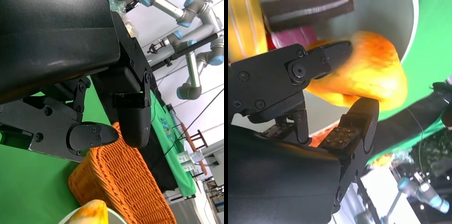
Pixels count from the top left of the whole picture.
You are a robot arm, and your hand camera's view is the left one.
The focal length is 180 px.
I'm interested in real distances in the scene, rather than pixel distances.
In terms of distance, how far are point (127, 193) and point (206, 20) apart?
1.465 meters

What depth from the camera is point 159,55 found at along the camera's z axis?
1492 mm

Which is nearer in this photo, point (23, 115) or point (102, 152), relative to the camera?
point (23, 115)

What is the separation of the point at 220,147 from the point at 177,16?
1.035 m

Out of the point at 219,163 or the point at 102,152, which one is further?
the point at 219,163

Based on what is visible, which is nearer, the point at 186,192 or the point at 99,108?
the point at 99,108

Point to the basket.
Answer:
[121, 187]

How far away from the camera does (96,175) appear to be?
24.3 centimetres

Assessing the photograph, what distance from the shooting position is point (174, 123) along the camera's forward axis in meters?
1.460

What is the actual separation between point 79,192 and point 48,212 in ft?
0.173

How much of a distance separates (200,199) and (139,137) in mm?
1267

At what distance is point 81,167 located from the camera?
0.279 meters

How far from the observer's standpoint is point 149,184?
0.419m

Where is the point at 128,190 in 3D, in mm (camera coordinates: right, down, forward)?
(39, 179, 414)

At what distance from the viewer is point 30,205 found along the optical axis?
9.24 inches

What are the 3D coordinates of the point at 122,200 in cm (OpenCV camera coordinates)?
(1.4, 12.2, 25.1)

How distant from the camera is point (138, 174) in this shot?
1.371 ft

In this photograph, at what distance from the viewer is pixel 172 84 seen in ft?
5.766
